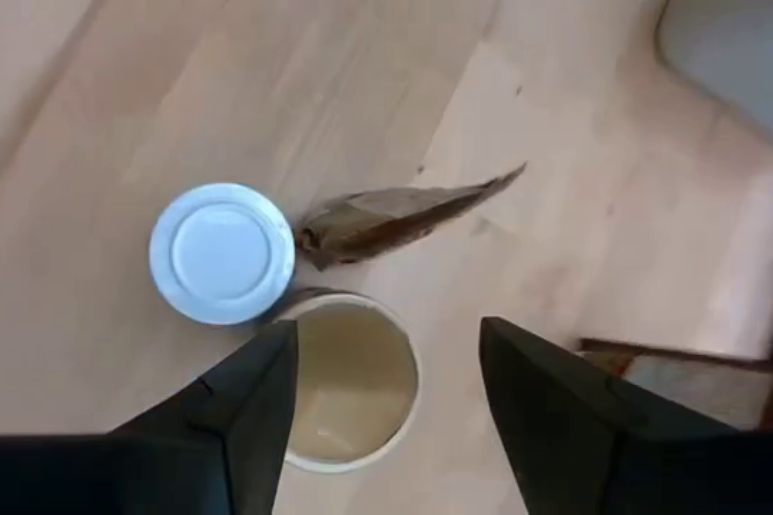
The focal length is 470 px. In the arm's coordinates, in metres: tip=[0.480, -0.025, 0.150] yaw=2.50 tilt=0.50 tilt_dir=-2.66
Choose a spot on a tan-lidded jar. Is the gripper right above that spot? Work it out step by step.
Tan-lidded jar: pixel (344, 375)
Going straight down, the gripper lands at: (346, 326)
Offset right in the picture ≈ 0.001 m
Offset up in the picture ≈ -0.016 m
Picture right, in the arm's axes = (cos(yaw), sin(yaw)) = (cos(2.50), sin(2.50)) = (-0.801, 0.598)
Picture up, in the arm's axes = (-sin(yaw), cos(yaw)) = (-0.598, -0.801)
Move = offset right × picture right + offset up × picture up = 0.001 × (-0.801, 0.598) + (-0.016) × (-0.598, -0.801) = (0.009, 0.013) m
Target = tip + move = (0.480, -0.025) + (0.009, 0.013) = (0.489, -0.012) m
Length of the move = √(0.009² + 0.013²) = 0.016 m
Lined up (within 0.02 m)? 0.016 < 0.02, so yes
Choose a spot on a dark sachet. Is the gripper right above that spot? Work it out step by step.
Dark sachet: pixel (405, 215)
Going straight down, the gripper lands at: (346, 326)
Offset right in the picture ≈ 0.023 m
Offset up in the picture ≈ 0.038 m
Picture right, in the arm's axes = (cos(yaw), sin(yaw)) = (cos(2.50), sin(2.50)) = (-0.801, 0.598)
Picture up, in the arm's axes = (-sin(yaw), cos(yaw)) = (-0.598, -0.801)
Move = offset right × picture right + offset up × picture up = 0.023 × (-0.801, 0.598) + 0.038 × (-0.598, -0.801) = (-0.041, -0.017) m
Target = tip + move = (0.480, -0.025) + (-0.041, -0.017) = (0.439, -0.042) m
Length of the move = √((-0.041)² + (-0.017)²) = 0.044 m
Lined up (within 0.02 m)? 0.044 ≥ 0.02, so no
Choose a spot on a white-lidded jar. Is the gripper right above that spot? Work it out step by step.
White-lidded jar: pixel (222, 253)
Going straight down, the gripper lands at: (346, 326)
Offset right in the picture ≈ -0.039 m
Offset up in the picture ≈ 0.022 m
Picture right, in the arm's axes = (cos(yaw), sin(yaw)) = (cos(2.50), sin(2.50)) = (-0.801, 0.598)
Picture up, in the arm's axes = (-sin(yaw), cos(yaw)) = (-0.598, -0.801)
Move = offset right × picture right + offset up × picture up = -0.039 × (-0.801, 0.598) + 0.022 × (-0.598, -0.801) = (0.018, -0.041) m
Target = tip + move = (0.480, -0.025) + (0.018, -0.041) = (0.498, -0.066) m
Length of the move = √(0.018² + (-0.041)²) = 0.045 m
Lined up (within 0.02 m)? 0.045 ≥ 0.02, so no
